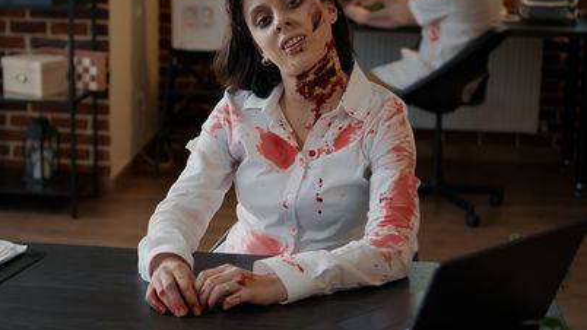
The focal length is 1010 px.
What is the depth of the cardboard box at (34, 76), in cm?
439.1
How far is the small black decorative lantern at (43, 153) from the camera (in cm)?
457.0
